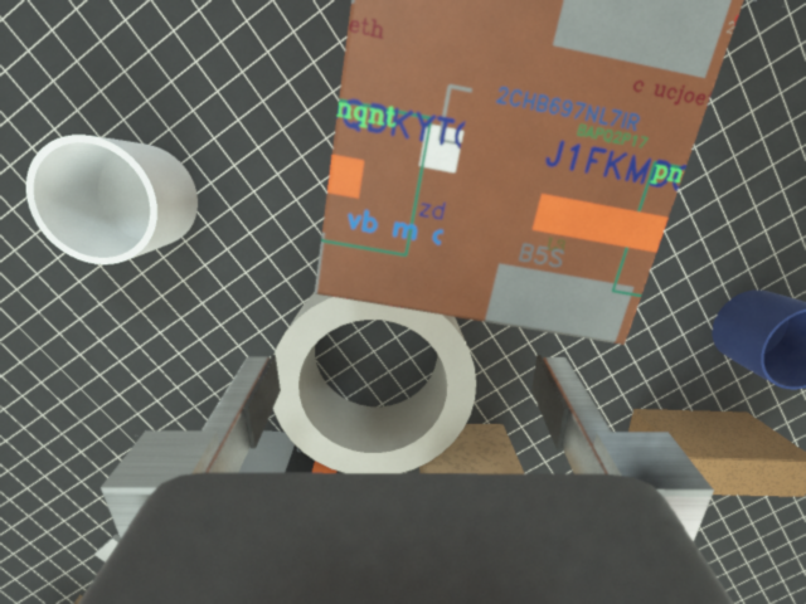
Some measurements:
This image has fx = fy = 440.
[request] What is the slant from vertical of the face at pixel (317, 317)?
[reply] 90°
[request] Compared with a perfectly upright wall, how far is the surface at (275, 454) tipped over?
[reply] 0°
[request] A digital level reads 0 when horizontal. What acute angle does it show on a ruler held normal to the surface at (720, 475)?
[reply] 90°
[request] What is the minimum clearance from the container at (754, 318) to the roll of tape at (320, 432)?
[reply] 6.1 inches
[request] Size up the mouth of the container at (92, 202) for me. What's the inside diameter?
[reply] 2.0 inches
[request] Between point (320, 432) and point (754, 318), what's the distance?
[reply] 9.7 inches
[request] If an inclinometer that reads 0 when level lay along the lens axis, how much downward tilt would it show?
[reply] 73°
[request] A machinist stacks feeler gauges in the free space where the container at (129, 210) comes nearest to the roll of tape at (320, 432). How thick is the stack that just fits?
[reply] 2.9 inches
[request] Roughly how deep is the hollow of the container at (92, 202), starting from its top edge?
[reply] 1.7 inches
